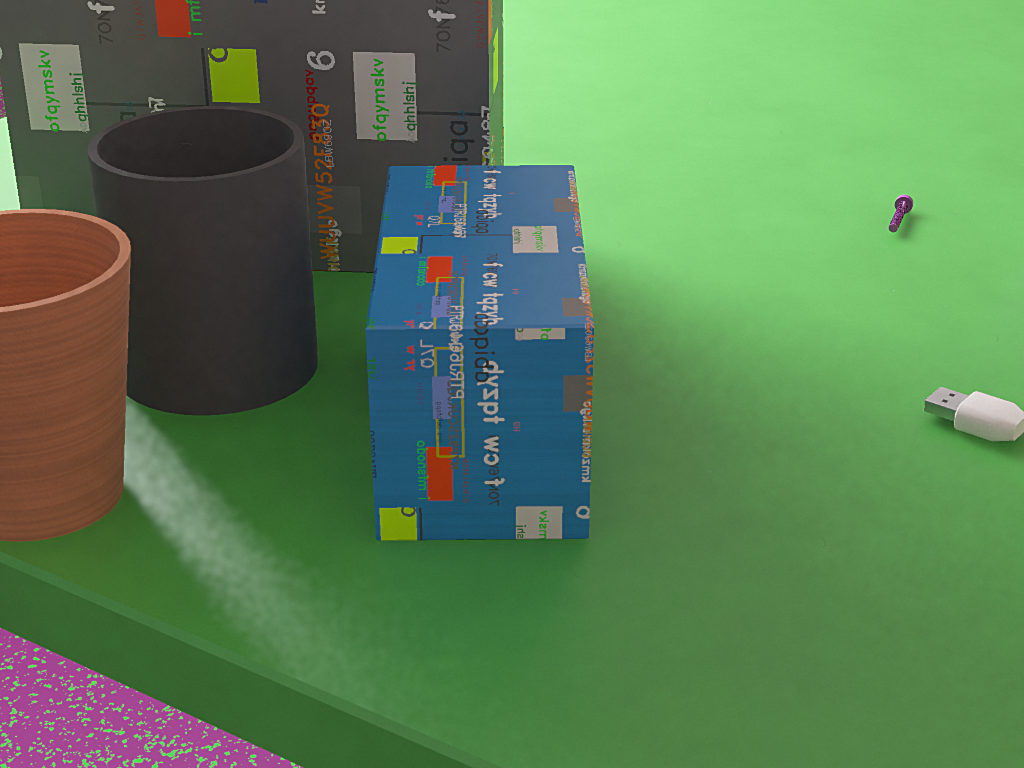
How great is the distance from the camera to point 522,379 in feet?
1.560

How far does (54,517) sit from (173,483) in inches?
1.69

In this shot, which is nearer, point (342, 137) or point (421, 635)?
point (421, 635)

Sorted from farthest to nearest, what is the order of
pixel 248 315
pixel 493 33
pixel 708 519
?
pixel 493 33
pixel 248 315
pixel 708 519

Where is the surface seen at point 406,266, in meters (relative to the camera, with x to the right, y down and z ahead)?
(-0.031, -0.035, 0.502)

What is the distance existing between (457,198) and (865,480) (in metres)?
0.158

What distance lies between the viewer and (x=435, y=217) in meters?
0.535

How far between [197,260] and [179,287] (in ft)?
0.038

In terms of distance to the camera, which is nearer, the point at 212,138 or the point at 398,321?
the point at 398,321

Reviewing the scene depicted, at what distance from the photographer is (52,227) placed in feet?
1.693

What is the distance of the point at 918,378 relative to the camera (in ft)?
1.936

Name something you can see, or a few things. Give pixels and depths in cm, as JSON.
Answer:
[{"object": "mug", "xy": [211, 255], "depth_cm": 54.1}, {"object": "bolt", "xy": [901, 209], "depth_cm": 70.9}]

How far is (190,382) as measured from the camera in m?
0.562

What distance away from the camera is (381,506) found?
49.5cm

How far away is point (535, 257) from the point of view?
0.508m

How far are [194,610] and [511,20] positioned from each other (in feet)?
1.890

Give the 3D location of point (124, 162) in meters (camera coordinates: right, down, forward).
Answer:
(-0.133, -0.076, 0.578)

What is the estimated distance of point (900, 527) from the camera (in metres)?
0.507
